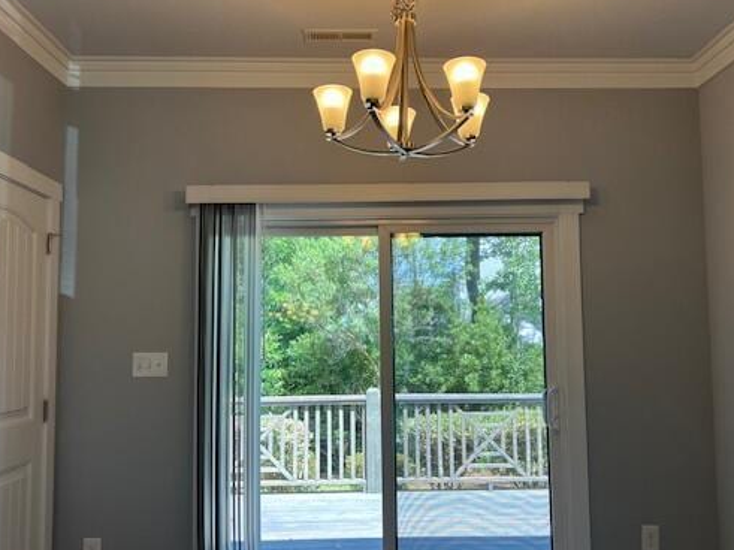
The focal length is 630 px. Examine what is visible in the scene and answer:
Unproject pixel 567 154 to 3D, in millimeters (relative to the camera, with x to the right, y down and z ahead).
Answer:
(1014, -607, 3156)

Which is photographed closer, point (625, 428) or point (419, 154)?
point (419, 154)

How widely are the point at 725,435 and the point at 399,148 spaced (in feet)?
7.49

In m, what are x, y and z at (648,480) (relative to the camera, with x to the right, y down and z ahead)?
(1.38, 1.01, 3.01)

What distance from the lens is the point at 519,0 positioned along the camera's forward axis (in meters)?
2.59

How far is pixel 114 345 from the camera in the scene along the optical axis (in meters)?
3.06

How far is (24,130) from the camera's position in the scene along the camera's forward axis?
2.80 m

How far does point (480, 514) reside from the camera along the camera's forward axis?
10.1 feet

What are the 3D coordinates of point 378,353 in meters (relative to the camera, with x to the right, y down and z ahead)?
(0.06, 0.39, 3.14)

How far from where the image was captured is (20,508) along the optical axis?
108 inches

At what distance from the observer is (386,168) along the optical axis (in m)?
3.13

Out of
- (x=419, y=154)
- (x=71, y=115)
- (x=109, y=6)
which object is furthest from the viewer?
(x=71, y=115)

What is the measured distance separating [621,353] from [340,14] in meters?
2.06

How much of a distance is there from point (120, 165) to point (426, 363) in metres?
1.80

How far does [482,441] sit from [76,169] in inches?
94.4

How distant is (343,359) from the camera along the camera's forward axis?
317cm

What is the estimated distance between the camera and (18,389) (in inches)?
108

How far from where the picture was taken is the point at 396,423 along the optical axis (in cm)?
311

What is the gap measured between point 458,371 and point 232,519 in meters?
1.27

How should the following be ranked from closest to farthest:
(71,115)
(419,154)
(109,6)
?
(419,154)
(109,6)
(71,115)

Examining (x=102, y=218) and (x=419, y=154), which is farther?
(x=102, y=218)

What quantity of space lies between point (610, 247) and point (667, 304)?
40 cm
